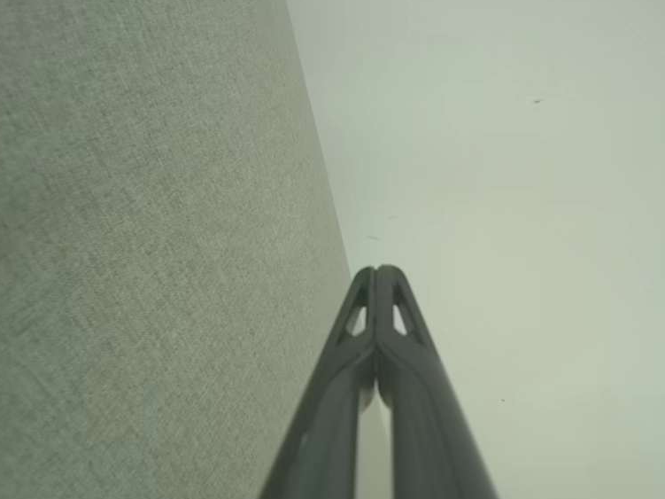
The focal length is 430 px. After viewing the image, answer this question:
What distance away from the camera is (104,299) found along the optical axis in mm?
168

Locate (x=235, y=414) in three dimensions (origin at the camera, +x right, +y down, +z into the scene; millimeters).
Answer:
(-54, 92, 238)

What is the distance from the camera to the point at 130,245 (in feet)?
0.599

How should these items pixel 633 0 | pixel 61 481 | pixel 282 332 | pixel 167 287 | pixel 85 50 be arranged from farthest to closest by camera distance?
pixel 633 0
pixel 282 332
pixel 167 287
pixel 85 50
pixel 61 481

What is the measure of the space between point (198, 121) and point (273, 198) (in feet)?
0.296

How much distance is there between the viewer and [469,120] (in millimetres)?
488

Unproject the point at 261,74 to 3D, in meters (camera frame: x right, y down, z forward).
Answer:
(-0.052, -0.131, 0.330)

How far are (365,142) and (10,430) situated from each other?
0.451 m

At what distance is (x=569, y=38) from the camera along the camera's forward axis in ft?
1.430

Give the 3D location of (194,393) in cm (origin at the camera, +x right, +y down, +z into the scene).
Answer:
(-6.7, 7.0, 21.0)

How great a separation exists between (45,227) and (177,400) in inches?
3.72

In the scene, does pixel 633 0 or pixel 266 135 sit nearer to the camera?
pixel 266 135

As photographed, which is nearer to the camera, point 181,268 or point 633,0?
point 181,268

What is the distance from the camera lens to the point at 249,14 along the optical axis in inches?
12.72

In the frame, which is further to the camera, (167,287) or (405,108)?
(405,108)

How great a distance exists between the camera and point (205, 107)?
0.805 feet

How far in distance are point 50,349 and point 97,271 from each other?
32 mm

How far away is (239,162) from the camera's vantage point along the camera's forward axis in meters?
0.274

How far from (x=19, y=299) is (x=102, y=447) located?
63 millimetres

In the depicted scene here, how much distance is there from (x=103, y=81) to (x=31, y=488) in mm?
149

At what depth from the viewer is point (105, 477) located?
0.530 feet

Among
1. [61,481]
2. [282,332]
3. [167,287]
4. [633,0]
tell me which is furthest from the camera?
[633,0]

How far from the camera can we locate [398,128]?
50.8 cm
